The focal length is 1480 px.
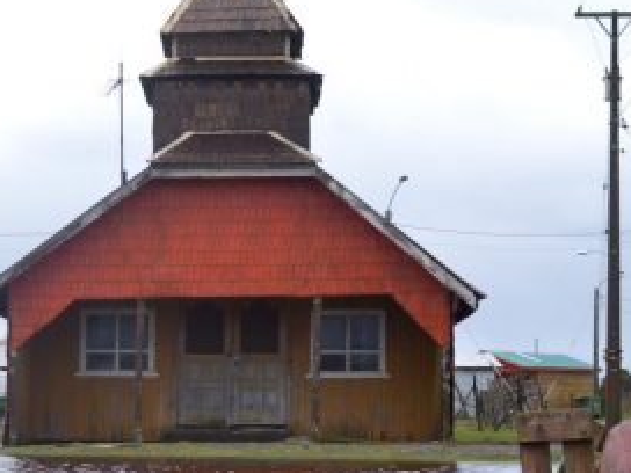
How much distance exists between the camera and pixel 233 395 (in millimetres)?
29445

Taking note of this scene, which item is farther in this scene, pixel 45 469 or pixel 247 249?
pixel 247 249

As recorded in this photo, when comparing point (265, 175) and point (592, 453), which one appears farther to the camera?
point (265, 175)

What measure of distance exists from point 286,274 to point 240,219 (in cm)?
150

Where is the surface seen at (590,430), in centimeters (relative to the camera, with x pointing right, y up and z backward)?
(211, -148, -1126)

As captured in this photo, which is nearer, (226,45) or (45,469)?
(45,469)

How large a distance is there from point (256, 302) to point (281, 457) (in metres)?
7.01

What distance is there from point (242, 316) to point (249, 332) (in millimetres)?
359

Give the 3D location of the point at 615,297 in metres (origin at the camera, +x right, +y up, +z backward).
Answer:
(6.27, -1.29, -30.91)

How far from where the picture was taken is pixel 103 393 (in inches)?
1163

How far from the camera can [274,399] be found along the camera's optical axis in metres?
29.3

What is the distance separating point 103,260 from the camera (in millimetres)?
28279

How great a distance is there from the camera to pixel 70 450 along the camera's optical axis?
25720 millimetres

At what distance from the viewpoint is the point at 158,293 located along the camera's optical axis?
27.9 meters

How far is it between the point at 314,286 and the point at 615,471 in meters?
19.5

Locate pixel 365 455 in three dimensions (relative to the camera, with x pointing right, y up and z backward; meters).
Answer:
(0.79, -3.49, -23.40)

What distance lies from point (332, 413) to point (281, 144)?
5.51m

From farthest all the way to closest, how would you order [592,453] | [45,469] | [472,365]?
1. [472,365]
2. [45,469]
3. [592,453]

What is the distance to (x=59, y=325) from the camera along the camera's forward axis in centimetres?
2992

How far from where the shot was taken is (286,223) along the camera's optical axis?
2841 cm

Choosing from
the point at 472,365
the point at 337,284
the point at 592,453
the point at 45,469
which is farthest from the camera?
the point at 472,365

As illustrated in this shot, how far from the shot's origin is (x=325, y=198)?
28689mm

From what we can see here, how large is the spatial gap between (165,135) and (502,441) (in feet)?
31.7
